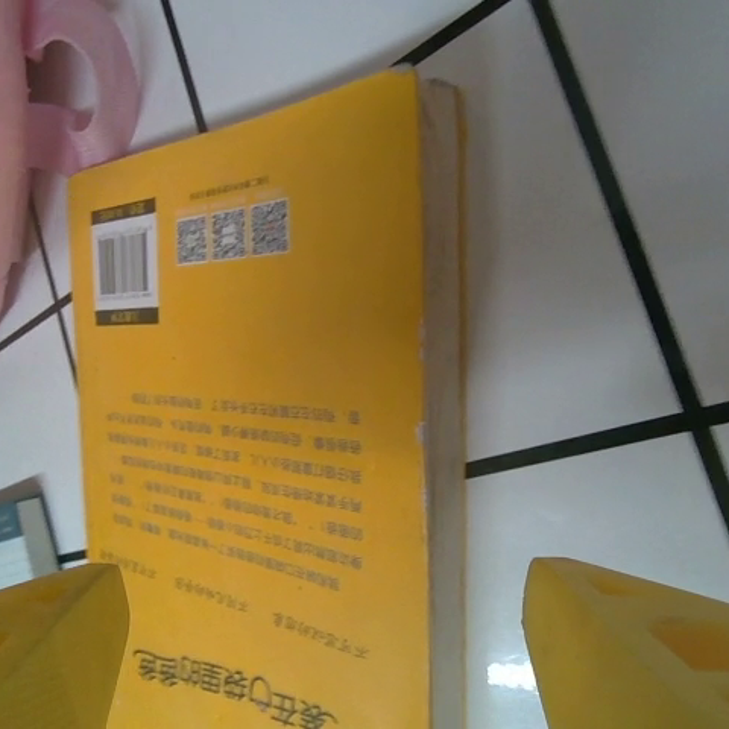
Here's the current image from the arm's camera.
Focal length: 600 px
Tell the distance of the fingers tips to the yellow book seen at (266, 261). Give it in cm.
Roughly 9.1 cm

